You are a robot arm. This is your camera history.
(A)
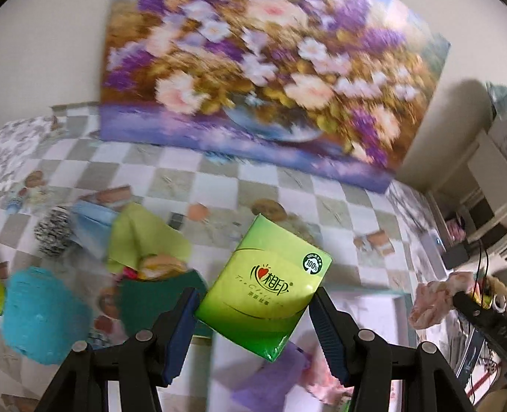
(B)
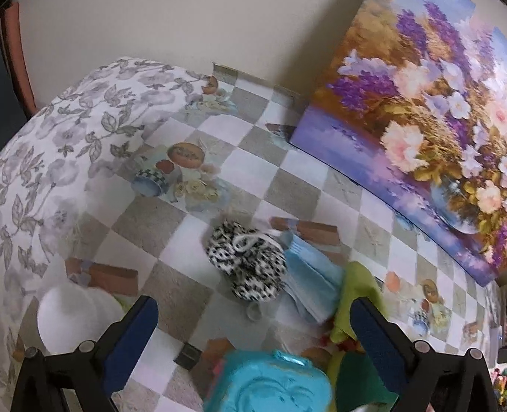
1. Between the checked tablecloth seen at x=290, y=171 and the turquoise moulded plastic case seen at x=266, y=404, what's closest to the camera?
the turquoise moulded plastic case
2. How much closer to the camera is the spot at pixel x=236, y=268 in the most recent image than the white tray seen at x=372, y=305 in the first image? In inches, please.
2.9 in
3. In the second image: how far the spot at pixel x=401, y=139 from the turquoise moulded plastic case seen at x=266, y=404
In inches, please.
13.8 in
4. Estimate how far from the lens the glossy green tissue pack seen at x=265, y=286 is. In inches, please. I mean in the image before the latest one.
4.1 in
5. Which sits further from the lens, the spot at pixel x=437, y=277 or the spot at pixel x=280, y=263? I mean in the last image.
the spot at pixel x=437, y=277
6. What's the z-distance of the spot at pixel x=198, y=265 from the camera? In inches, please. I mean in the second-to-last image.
10.6 in
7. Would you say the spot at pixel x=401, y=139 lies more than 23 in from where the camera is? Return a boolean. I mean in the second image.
false
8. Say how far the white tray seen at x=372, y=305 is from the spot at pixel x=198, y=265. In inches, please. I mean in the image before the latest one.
10.3 in
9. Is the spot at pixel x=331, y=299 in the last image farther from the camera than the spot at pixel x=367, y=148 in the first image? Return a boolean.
false
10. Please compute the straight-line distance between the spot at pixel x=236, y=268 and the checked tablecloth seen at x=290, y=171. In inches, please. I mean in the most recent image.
6.5 in
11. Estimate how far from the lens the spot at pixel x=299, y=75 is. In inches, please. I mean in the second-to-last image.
12.4 in
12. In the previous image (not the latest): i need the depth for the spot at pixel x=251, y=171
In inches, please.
15.2 in
